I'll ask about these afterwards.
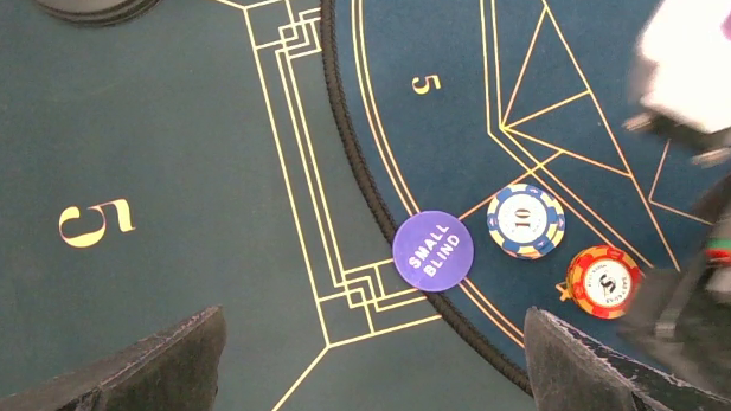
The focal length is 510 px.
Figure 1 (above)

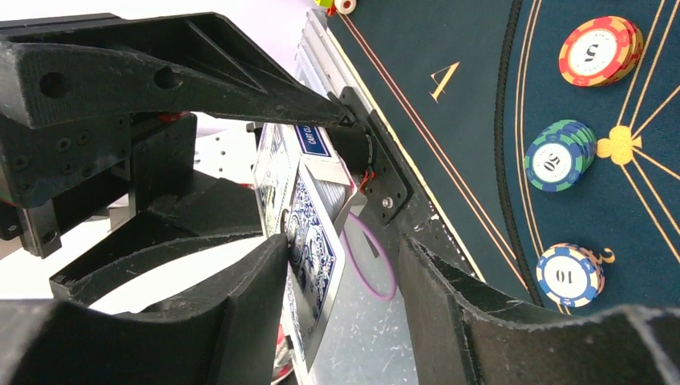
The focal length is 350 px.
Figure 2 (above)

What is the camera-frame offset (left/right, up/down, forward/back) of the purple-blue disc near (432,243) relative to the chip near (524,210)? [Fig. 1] 2.0 inches to the left, 0.8 inches down, 0.2 inches forward.
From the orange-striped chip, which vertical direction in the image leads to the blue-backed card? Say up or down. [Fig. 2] Down.
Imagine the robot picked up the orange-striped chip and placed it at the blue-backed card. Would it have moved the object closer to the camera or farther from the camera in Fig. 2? Closer.
